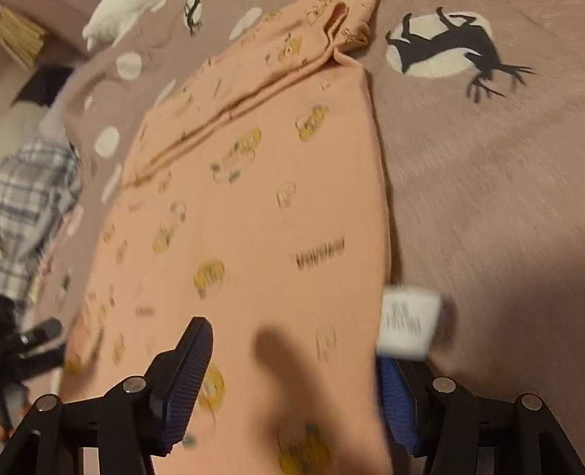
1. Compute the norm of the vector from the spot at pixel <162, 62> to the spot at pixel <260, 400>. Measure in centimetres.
I get 65.4 centimeters.
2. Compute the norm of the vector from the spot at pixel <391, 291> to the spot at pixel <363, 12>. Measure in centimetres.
I get 20.5 centimeters.
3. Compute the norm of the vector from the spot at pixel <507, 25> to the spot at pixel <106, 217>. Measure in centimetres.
I get 50.2 centimeters.
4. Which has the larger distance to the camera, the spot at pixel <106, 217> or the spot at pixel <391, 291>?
The spot at pixel <106, 217>, by depth.
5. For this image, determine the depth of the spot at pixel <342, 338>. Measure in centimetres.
It's roughly 11.4 centimeters from the lens.
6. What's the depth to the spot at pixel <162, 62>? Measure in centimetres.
Roughly 54.6 centimeters.
